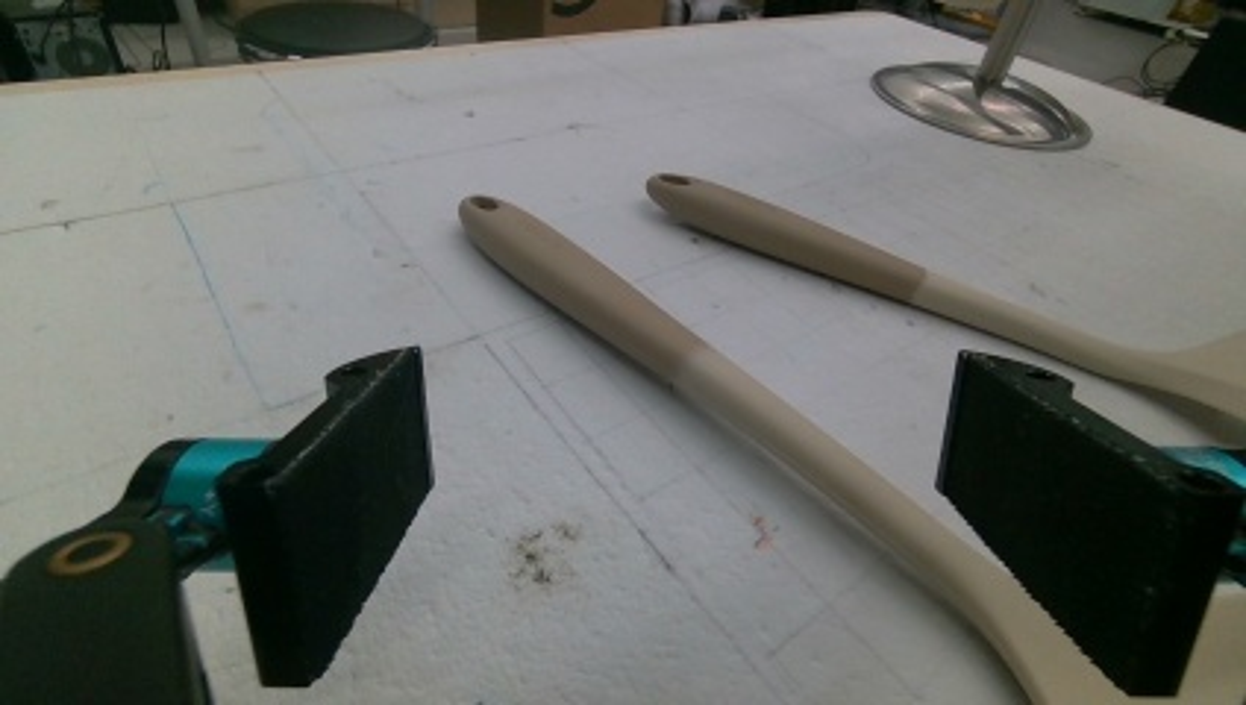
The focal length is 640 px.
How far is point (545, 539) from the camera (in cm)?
15.1
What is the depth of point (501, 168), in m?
0.292
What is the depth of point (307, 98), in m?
0.328
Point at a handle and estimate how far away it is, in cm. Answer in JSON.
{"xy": [712, 207], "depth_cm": 25.8}
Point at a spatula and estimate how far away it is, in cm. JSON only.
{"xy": [1200, 374], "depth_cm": 23.3}
